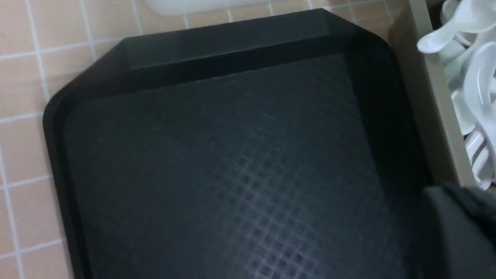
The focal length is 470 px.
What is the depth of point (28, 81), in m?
0.360
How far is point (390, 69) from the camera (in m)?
0.434
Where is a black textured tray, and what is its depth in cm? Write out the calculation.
Pixel: (240, 168)
Opposite edges: (48, 151), (418, 142)
Size in pixels = sqrt((418 - 48)^2 + (151 - 142)^2) = 370 px
Real size ≈ 30.8 cm
Distance = focal length * real size / size in pixels = 470 * 30.8 / 370 = 39.1 cm
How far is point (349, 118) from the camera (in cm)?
42.6
